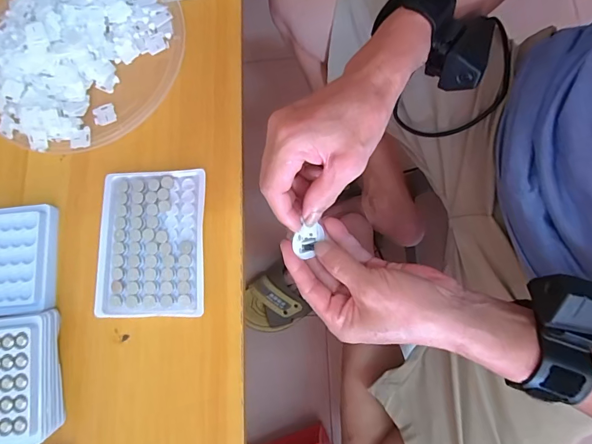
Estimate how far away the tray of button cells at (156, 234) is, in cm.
34.4
